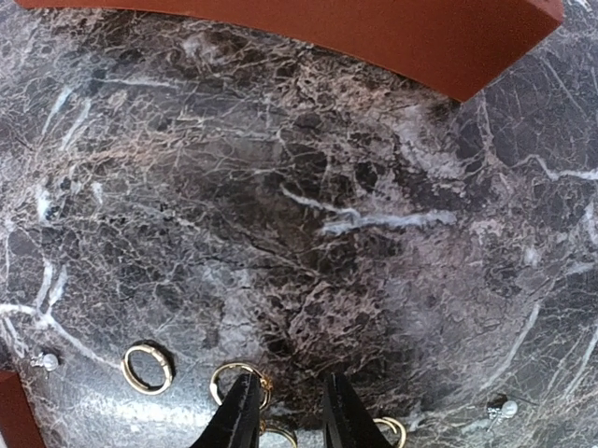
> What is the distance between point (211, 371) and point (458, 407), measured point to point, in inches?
3.7
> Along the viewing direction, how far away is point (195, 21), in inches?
4.1
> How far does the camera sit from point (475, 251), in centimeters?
10.1
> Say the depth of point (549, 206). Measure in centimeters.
10.0
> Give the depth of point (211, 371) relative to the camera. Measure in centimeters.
10.2
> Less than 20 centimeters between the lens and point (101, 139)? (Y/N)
Y.
